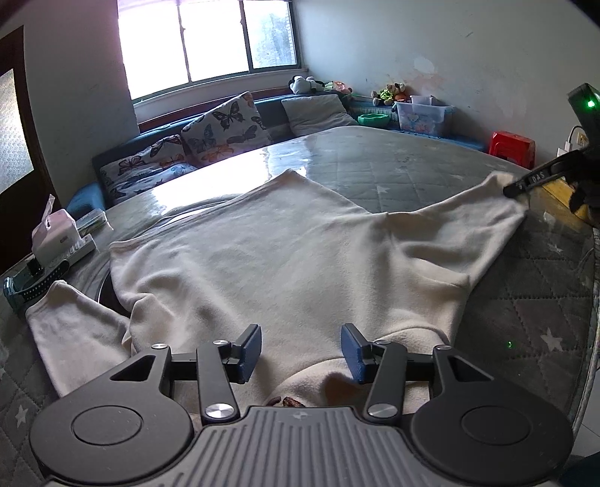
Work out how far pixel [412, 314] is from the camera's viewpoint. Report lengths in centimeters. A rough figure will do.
17 centimeters
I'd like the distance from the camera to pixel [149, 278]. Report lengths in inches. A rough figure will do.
10 inches
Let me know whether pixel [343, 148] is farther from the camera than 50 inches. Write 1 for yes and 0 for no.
0
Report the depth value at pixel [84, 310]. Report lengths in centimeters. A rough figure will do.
23 centimeters
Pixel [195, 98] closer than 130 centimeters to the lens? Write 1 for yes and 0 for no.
0
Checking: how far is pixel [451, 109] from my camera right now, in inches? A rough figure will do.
66 inches
